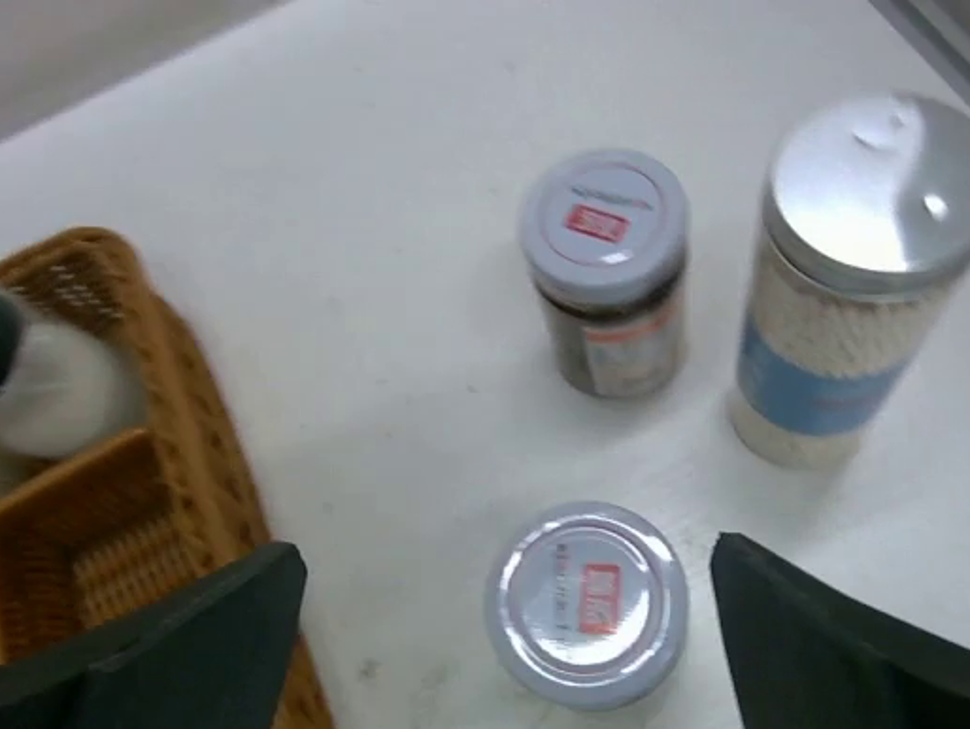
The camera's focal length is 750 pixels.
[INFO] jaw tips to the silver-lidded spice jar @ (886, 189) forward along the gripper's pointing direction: 9.1 centimetres.
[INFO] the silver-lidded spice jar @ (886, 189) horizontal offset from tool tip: Right 9.6 centimetres.
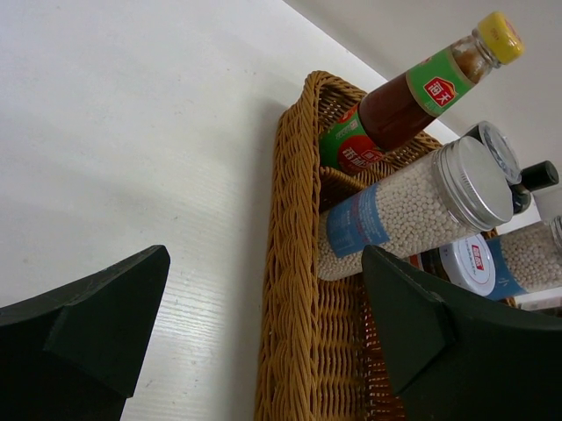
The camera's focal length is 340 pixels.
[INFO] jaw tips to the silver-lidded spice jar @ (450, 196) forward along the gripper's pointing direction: 4.9 centimetres.
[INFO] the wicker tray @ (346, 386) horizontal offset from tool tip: Right 6.2 centimetres.
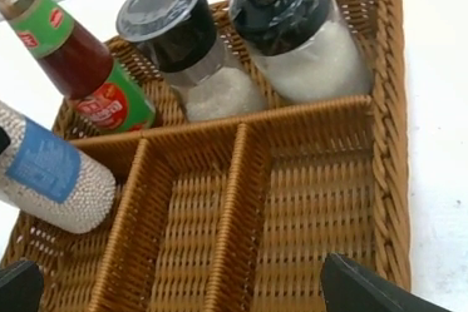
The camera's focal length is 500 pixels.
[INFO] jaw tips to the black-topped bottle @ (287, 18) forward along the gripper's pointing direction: 18.4 centimetres.
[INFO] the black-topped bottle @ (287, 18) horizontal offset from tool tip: Right 5.9 centimetres.
